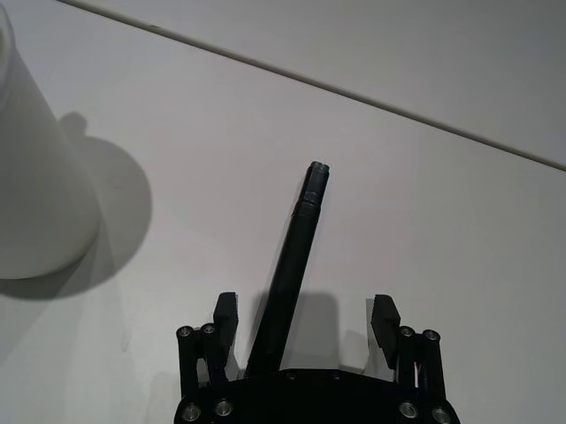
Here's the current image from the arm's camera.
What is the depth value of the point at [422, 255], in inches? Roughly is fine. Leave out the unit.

9

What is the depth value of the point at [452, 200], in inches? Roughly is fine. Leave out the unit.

9

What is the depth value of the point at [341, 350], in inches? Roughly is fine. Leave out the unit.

7

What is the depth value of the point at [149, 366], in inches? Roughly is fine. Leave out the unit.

7

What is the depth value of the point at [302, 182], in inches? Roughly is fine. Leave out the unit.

9

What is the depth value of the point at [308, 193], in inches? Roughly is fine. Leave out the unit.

8

